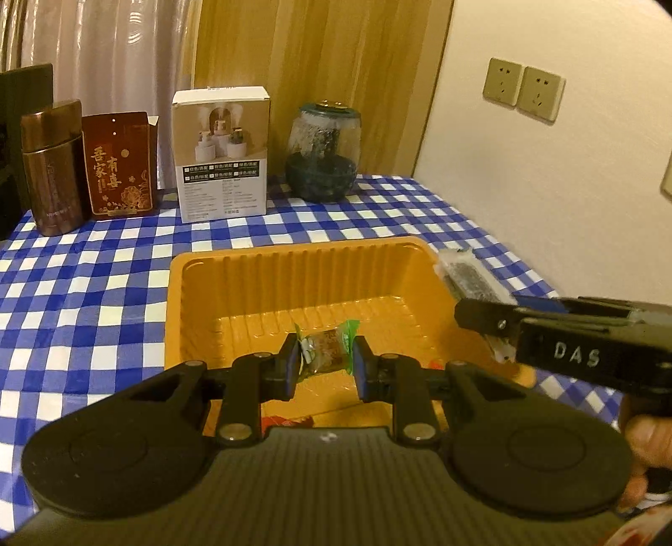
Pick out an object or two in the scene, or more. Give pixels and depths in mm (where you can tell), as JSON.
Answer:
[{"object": "brown tin", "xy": [52, 167]}, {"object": "blue-checked tablecloth", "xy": [105, 269], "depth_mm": 319}, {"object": "white carton", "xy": [222, 153], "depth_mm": 391}, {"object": "glass jar", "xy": [323, 153]}, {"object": "small green-wrapped candy", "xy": [328, 348], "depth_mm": 143}, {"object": "orange plastic tray", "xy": [235, 289], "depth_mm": 295}]

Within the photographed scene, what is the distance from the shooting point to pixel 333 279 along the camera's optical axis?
326mm

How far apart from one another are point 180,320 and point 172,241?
0.219m

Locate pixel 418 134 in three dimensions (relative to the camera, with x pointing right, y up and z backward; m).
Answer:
(0.212, 0.305, -0.666)

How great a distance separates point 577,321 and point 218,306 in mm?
289

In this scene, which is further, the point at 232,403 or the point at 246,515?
the point at 232,403

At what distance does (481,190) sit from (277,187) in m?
0.398

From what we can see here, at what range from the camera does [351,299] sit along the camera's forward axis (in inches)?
13.55

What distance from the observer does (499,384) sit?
7.7 cm

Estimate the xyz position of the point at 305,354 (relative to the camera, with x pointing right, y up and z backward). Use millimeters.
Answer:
(-10, -41, -140)

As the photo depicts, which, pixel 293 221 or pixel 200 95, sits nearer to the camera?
pixel 200 95

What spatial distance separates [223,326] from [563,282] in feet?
1.673

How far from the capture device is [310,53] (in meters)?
0.466

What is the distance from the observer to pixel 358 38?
47.5 cm

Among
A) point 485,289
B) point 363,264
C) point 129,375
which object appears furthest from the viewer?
point 363,264

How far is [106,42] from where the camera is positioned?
777 millimetres

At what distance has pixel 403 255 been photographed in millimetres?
344

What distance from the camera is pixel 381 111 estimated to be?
59.4cm
